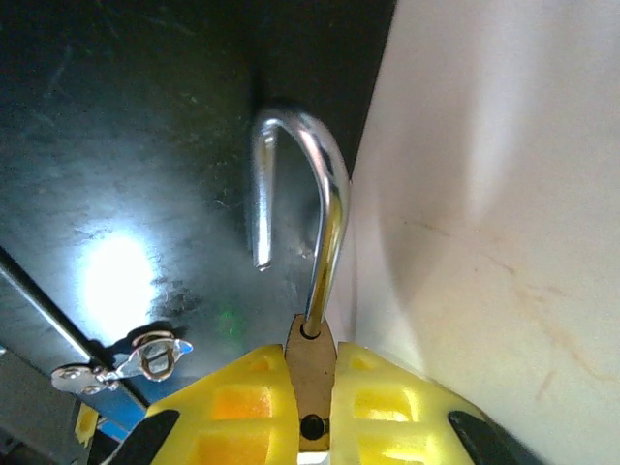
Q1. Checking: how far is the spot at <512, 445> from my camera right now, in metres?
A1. Close to 0.057 m.

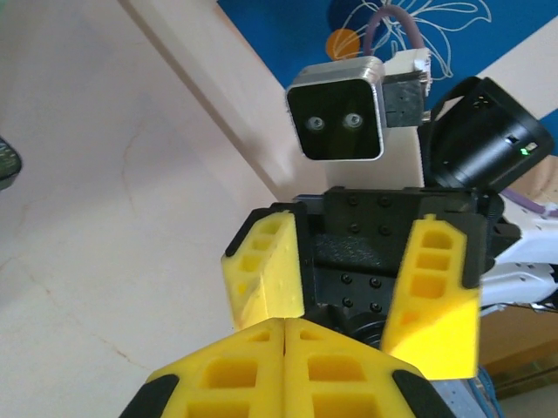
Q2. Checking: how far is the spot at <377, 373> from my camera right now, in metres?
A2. Close to 0.063 m.

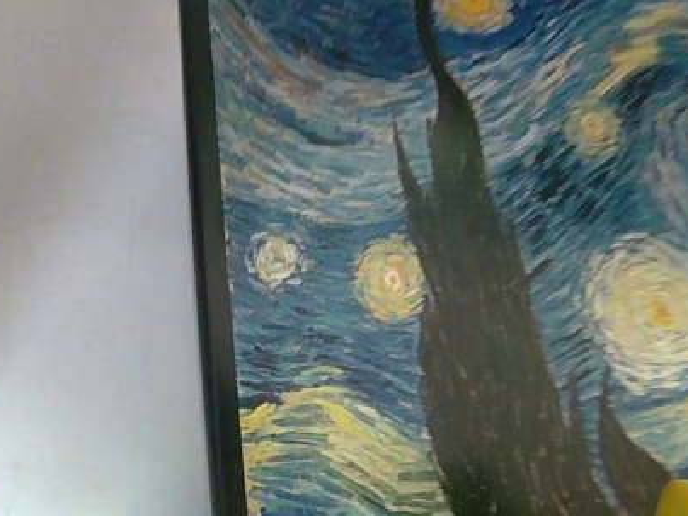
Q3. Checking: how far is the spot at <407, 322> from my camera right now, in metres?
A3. Close to 0.120 m.

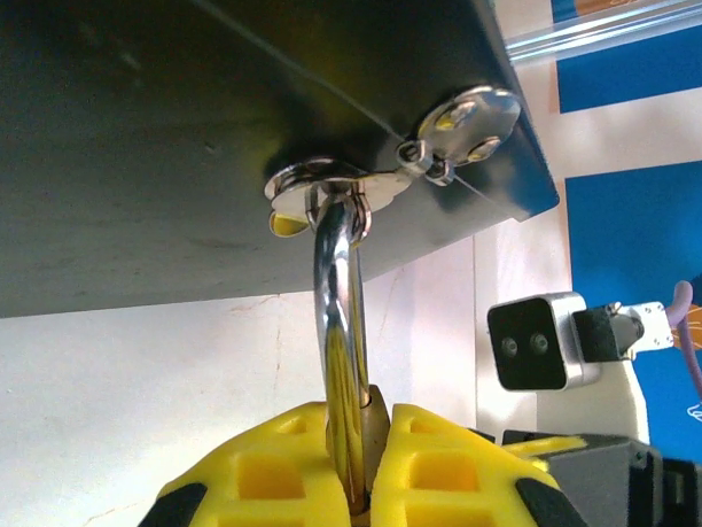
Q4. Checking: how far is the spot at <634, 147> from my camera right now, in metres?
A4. Close to 0.652 m.

